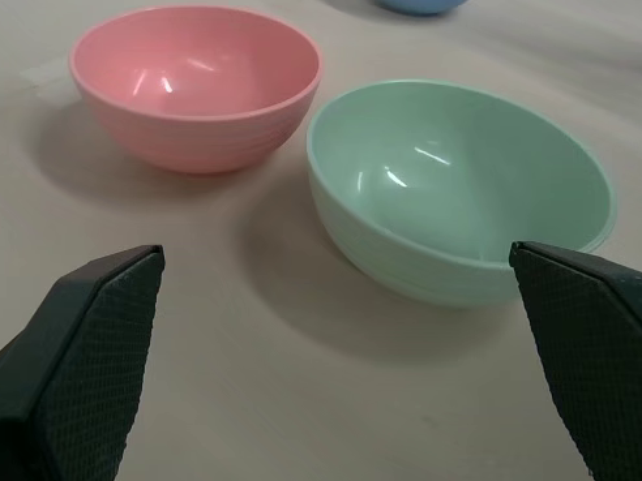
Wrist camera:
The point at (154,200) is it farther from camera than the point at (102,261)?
Yes
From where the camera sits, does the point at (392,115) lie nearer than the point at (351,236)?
No
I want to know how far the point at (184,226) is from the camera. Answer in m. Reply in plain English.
The point at (184,226) sits 0.246 m from the camera.
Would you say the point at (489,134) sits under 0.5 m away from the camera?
Yes
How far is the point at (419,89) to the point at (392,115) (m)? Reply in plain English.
In the real scene, the point at (419,89) and the point at (392,115) are separated by 0.020 m, point to point.
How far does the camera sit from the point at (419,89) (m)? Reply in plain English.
The point at (419,89) has a depth from the camera of 0.272 m.
